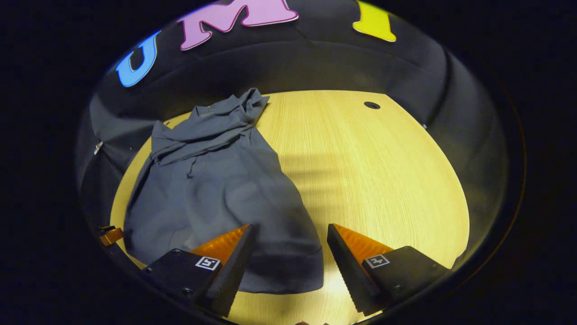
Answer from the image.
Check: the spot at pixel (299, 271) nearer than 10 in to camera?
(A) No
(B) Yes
B

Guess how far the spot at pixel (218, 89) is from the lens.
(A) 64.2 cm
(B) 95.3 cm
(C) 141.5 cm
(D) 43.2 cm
D

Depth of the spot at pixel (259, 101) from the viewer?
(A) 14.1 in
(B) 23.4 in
A

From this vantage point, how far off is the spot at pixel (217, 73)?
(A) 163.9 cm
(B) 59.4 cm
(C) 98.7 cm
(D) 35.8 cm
D

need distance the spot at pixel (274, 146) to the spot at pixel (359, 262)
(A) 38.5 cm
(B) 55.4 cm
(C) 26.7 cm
C

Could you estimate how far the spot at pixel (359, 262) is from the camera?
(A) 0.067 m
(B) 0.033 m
A

